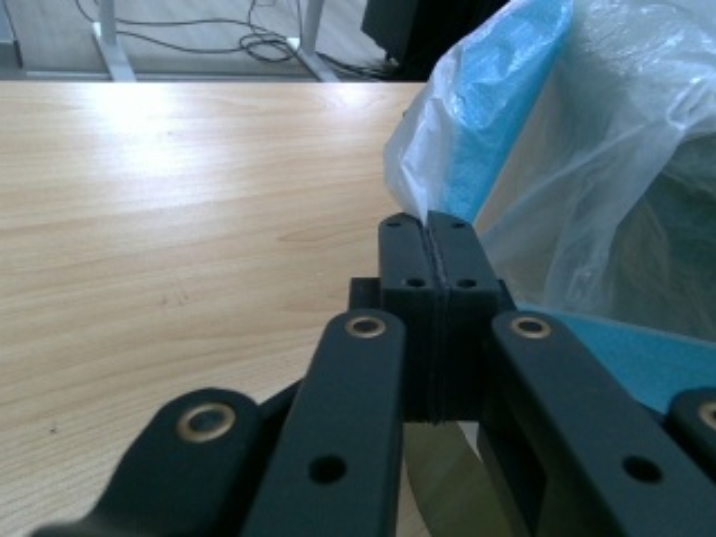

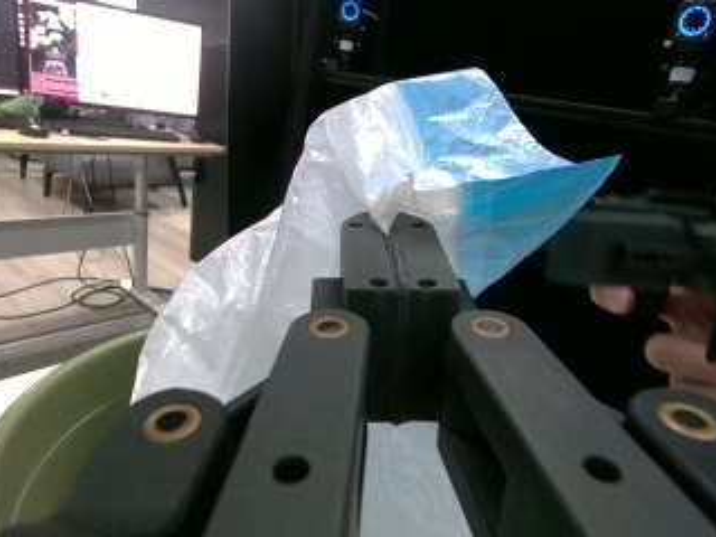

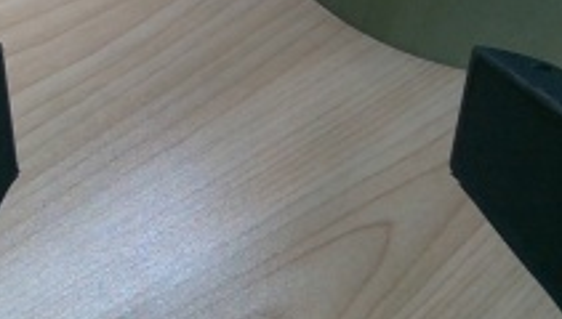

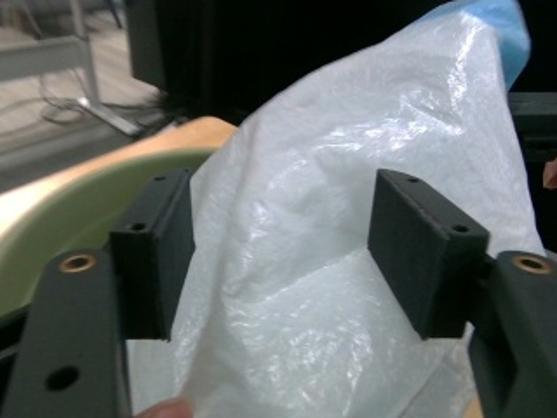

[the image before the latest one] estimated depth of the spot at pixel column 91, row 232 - 154 millimeters.
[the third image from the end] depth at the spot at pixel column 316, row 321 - 76 millimeters.
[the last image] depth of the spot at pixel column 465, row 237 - 77 millimeters.
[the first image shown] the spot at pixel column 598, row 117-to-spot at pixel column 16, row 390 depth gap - 85 millimeters.
